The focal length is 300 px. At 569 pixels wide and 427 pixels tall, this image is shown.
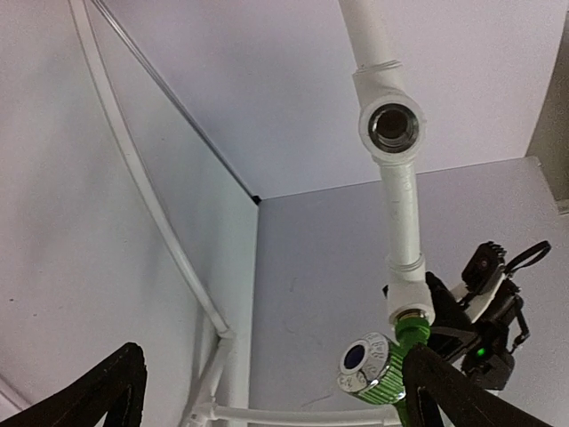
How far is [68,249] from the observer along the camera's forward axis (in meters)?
0.327

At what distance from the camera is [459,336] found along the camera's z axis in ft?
0.806

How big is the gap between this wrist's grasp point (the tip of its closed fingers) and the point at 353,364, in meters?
0.071

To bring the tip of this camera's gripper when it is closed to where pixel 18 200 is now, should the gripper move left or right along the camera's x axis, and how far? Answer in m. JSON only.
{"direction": "left", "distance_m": 0.304}

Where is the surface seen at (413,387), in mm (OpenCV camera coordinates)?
(46, 60, 83)

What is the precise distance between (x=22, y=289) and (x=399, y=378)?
375mm

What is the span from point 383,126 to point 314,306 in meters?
0.719

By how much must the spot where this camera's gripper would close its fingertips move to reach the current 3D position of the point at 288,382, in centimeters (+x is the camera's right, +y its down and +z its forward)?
(3.0, 41.4, 62.2)

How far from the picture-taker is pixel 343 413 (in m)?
0.387

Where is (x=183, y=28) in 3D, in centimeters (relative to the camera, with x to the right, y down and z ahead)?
(-18.3, -35.2, 50.2)

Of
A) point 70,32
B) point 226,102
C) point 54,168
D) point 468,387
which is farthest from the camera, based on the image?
point 226,102

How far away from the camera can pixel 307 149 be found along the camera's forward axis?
0.809 metres

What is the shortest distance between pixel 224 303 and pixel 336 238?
14.93 inches

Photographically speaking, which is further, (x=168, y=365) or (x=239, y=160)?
(x=239, y=160)

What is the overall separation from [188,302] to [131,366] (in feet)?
1.670

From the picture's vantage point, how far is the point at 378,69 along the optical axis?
0.153m

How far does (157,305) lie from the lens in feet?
1.555

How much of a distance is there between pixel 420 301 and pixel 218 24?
1.839 feet

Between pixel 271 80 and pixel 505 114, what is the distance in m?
0.624

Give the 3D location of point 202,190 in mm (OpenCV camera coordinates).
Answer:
(-172, -39, 682)

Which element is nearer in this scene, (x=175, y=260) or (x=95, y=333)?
(x=95, y=333)

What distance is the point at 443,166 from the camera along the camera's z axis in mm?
837

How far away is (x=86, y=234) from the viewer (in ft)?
1.187

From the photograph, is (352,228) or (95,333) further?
(352,228)

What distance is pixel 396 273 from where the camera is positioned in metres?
0.223

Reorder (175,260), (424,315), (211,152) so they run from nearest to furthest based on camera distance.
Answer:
1. (424,315)
2. (175,260)
3. (211,152)

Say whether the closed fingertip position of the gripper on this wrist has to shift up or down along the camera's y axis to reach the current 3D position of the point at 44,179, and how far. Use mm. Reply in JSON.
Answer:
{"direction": "up", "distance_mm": 88}
